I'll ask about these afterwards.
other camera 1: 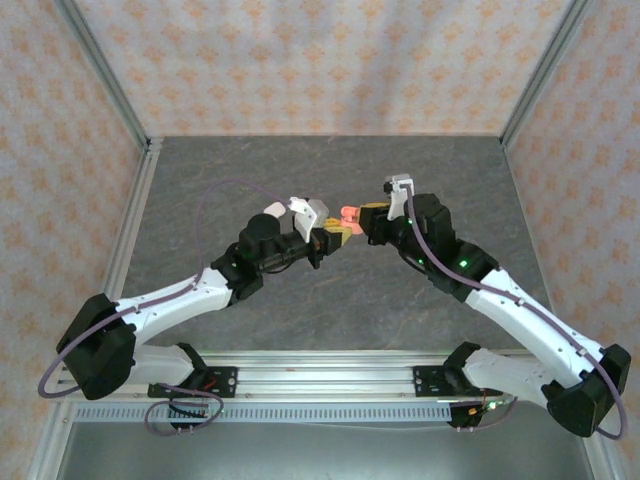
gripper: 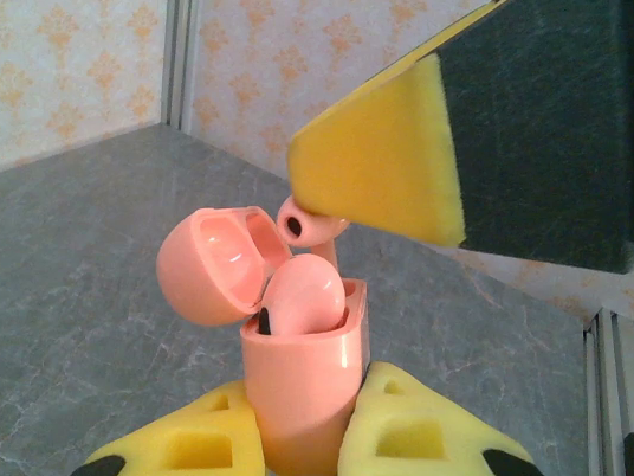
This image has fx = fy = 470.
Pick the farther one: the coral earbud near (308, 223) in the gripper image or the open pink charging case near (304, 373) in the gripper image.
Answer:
The coral earbud
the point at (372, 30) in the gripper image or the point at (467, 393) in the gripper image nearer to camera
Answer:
The point at (467, 393) in the gripper image
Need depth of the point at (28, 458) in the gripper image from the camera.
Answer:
Around 306 millimeters
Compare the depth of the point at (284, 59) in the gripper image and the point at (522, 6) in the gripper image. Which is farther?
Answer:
The point at (284, 59) in the gripper image
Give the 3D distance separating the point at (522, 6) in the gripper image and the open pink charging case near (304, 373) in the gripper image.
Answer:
Around 68 millimeters
